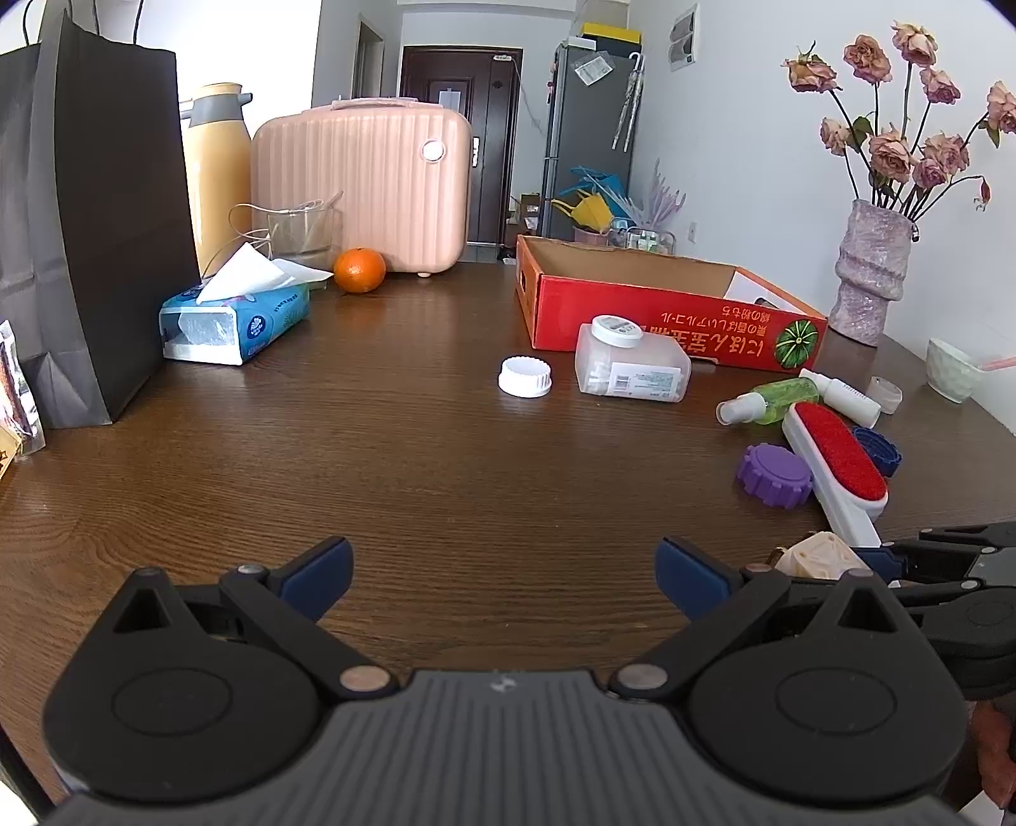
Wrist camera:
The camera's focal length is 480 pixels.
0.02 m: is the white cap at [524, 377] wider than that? yes
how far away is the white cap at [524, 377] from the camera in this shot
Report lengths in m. approximately 0.352 m
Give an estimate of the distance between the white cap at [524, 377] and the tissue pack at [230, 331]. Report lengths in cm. approximately 24.8 cm
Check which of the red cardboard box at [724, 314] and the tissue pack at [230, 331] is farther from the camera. the red cardboard box
